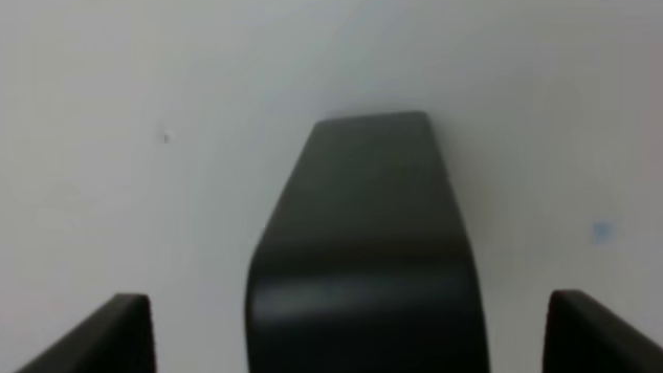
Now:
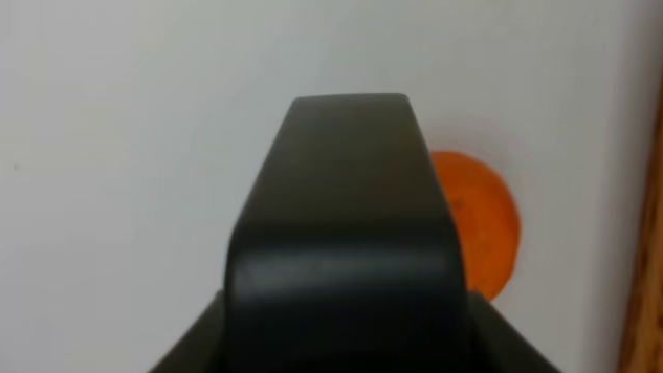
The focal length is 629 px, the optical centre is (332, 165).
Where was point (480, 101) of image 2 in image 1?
out of view
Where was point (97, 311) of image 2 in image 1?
hidden
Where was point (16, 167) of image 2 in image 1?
[181, 141]
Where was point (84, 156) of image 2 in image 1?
[275, 106]
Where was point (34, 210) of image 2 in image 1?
[219, 201]
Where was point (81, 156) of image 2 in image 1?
[271, 107]
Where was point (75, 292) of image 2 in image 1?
hidden
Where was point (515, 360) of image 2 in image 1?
on the gripper
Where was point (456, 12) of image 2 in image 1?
out of view
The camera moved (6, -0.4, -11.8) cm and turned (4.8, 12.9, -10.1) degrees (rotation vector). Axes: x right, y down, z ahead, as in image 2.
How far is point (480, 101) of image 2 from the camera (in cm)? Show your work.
In image 1: out of view, so can't triangulate
Depth ≈ 30.9 cm
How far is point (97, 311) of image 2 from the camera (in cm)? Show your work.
In image 1: hidden, so can't triangulate
Depth ≈ 30.9 cm
